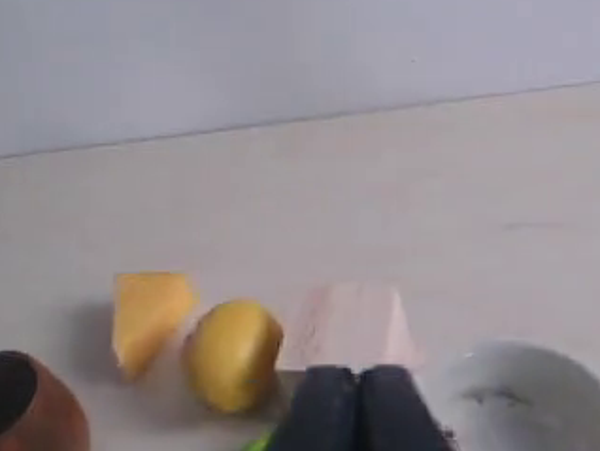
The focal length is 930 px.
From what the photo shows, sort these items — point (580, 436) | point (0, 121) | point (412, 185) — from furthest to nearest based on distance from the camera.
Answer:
point (0, 121)
point (412, 185)
point (580, 436)

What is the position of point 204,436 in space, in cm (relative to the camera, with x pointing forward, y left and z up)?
(58.2, 5.8, -12.9)

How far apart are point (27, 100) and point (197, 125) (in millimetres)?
141

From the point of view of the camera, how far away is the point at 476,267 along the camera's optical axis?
61.1cm

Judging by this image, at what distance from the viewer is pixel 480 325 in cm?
58.0

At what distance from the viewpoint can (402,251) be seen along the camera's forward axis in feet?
2.093

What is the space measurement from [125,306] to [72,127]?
22.5 centimetres

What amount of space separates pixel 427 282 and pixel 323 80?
0.651ft

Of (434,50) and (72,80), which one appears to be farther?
(72,80)

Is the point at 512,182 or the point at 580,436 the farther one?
the point at 512,182

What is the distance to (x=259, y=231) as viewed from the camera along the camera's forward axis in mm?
691

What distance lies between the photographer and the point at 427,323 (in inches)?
23.29

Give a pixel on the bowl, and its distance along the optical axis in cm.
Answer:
(531, 446), 50.6 cm

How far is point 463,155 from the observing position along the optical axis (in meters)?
0.684

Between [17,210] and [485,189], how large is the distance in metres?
0.386

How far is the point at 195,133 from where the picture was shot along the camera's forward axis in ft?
2.583

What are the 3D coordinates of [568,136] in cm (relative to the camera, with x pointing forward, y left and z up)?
(66.7, -19.6, 6.5)

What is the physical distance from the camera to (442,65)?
698mm
